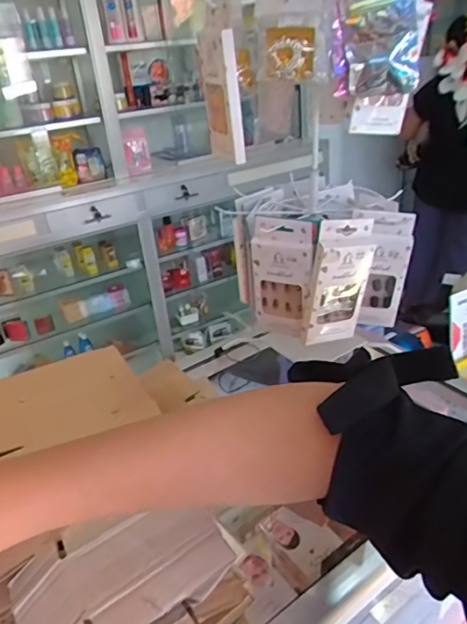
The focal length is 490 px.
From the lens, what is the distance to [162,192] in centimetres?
193.8

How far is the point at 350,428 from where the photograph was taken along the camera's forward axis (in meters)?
0.302

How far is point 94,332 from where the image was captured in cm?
206.2

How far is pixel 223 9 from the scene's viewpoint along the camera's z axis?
0.448 m

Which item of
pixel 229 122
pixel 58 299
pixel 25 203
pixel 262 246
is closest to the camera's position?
pixel 229 122

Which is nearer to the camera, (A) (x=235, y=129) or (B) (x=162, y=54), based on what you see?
(A) (x=235, y=129)

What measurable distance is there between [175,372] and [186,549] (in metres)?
0.275

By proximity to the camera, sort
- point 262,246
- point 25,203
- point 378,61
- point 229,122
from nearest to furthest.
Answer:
point 378,61, point 229,122, point 262,246, point 25,203

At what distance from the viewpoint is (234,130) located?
0.478 meters

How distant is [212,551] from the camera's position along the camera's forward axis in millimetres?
339

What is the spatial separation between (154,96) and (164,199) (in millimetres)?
475

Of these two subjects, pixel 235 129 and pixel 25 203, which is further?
pixel 25 203

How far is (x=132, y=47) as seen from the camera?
1.998m

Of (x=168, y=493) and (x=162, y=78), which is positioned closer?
(x=168, y=493)

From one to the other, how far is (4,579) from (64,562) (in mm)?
54

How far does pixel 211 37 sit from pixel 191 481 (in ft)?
1.295

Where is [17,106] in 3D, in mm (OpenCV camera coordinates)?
(-791, -753, 1806)

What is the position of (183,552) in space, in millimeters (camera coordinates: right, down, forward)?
(-35, 166, 340)

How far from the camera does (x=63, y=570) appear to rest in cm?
33.7

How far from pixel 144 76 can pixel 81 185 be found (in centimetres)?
55.7

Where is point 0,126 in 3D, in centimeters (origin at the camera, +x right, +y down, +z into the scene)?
(-80.4, -63.7, 169.6)

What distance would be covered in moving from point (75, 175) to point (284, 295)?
5.289ft

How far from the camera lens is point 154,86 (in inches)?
82.76
